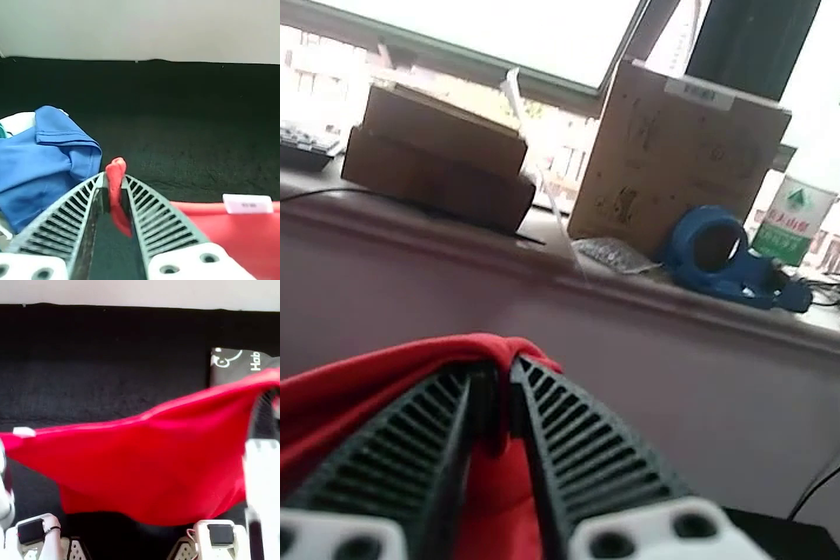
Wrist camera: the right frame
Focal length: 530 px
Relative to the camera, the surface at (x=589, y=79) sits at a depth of 80.6 cm.
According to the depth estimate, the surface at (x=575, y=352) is 63.0 cm from the camera.
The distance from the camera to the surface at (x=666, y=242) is 63.3 cm.
